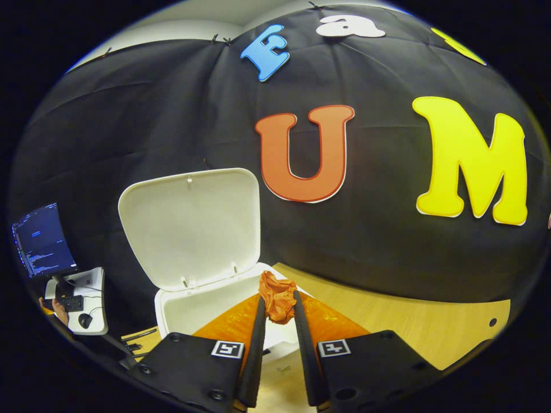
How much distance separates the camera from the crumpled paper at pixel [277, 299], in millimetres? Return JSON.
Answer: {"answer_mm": 124}
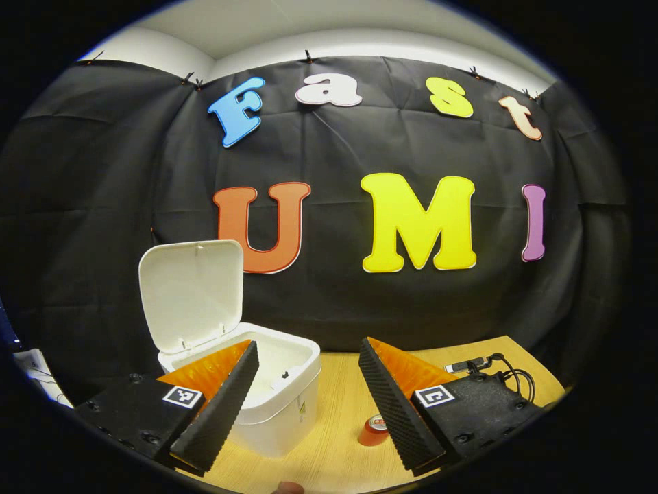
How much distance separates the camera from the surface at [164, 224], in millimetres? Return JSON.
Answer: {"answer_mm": 586}
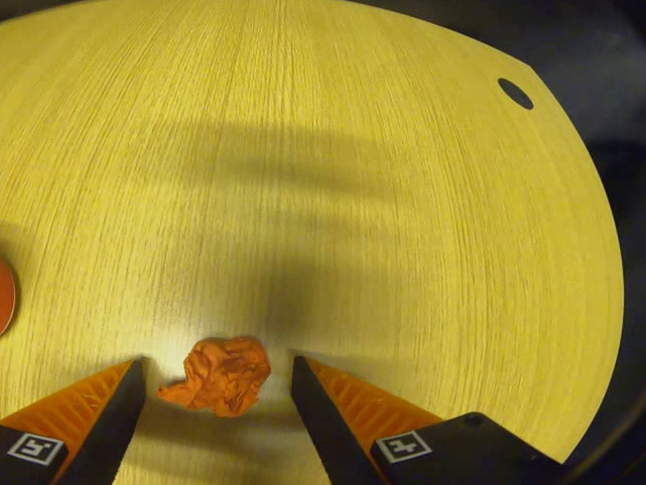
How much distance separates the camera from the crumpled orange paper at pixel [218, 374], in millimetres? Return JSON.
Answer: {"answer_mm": 126}
